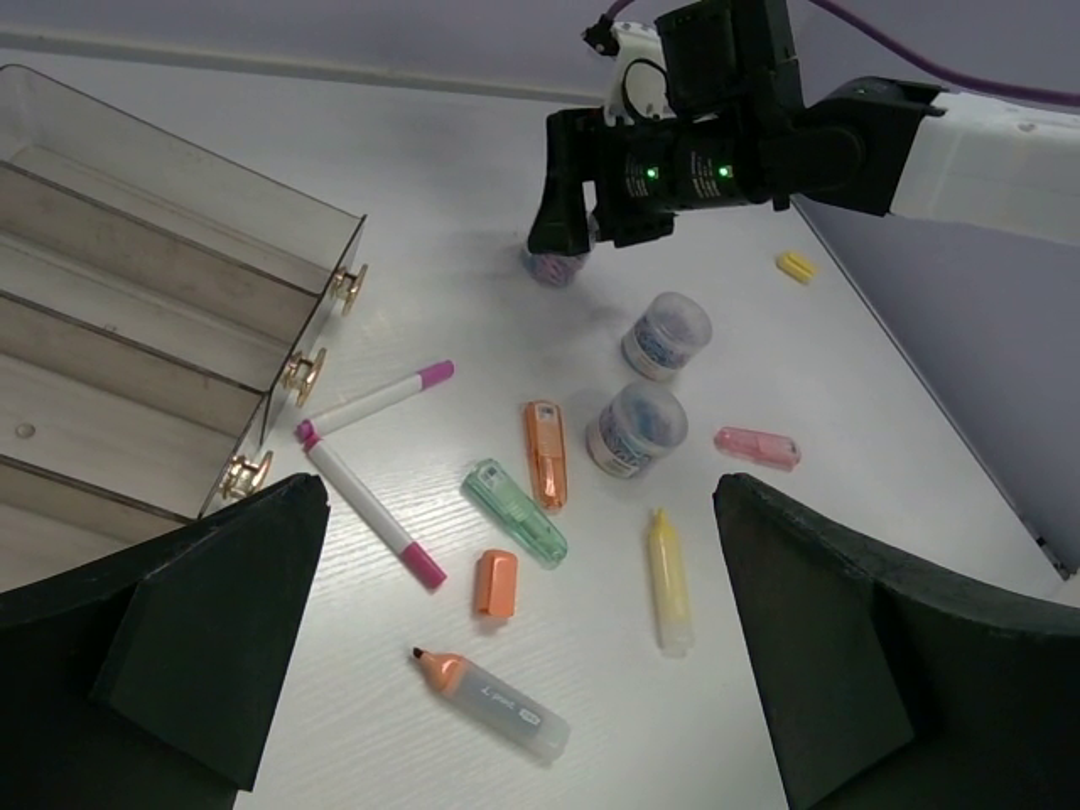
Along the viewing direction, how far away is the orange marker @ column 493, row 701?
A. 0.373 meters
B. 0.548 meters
A
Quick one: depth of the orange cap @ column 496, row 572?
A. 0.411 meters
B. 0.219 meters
A
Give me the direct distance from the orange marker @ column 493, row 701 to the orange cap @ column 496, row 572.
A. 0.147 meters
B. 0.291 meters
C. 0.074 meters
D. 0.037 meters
C
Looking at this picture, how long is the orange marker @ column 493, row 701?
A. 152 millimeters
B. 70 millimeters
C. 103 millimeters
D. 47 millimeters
C
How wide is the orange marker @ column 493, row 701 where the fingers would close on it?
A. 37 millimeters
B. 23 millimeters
B
